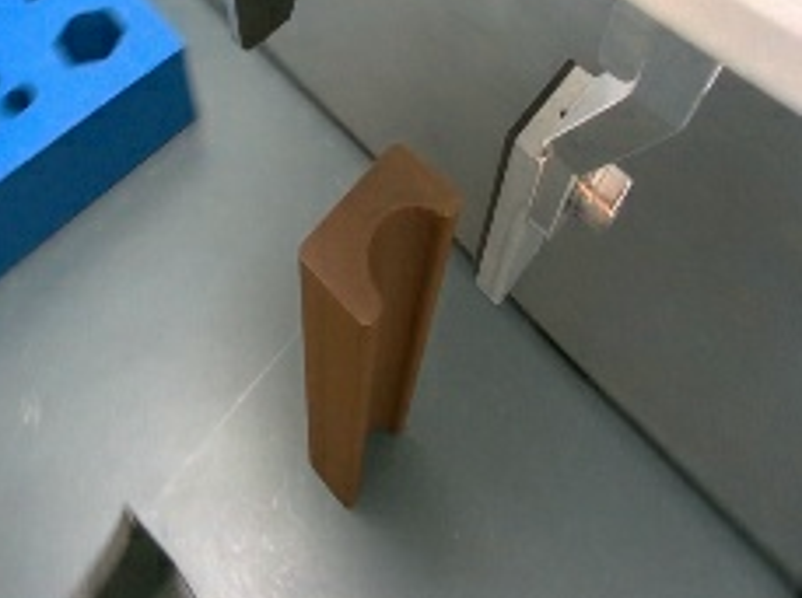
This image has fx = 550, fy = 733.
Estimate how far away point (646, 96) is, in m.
0.088
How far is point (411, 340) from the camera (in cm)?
22.8
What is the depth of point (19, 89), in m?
0.331
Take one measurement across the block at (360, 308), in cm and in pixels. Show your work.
Physical size ≈ 14.3 cm
Edge pixels: (319, 472), (401, 147)
Size in the image = √((401 - 319)² + (472 - 147)²) = 335 px
